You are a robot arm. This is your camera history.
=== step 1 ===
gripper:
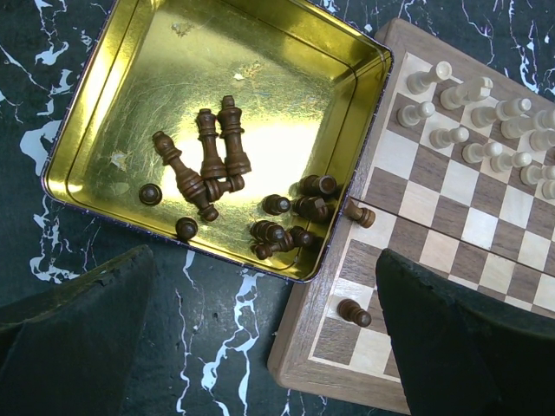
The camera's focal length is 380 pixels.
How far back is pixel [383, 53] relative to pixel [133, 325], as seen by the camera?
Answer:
12.7 centimetres
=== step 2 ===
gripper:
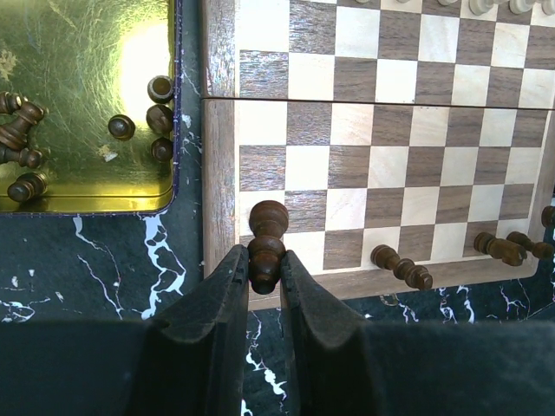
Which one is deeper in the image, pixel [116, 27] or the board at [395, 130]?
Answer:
the board at [395, 130]
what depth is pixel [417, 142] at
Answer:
27.0 centimetres
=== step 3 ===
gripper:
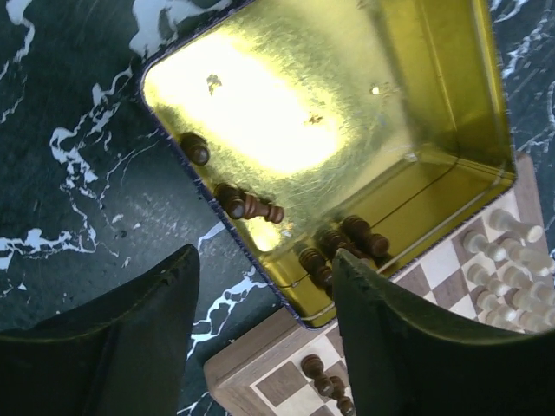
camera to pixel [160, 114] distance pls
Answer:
20.0 centimetres
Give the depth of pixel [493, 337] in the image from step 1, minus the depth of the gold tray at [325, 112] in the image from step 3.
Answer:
-15.8 centimetres
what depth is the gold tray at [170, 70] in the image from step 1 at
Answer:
25.7 centimetres
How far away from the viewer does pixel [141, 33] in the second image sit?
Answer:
22.3 centimetres
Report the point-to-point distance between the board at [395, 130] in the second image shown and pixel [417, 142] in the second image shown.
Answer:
2.1 centimetres
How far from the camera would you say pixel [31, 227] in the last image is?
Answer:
19.7 centimetres
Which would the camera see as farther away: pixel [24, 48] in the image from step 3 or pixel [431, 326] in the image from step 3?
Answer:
pixel [24, 48] in the image from step 3
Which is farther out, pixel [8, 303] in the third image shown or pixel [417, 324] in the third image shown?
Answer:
pixel [8, 303] in the third image shown
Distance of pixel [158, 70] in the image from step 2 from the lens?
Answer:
22.9 centimetres
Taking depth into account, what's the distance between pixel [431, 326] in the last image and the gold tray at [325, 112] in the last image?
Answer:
17.8 centimetres
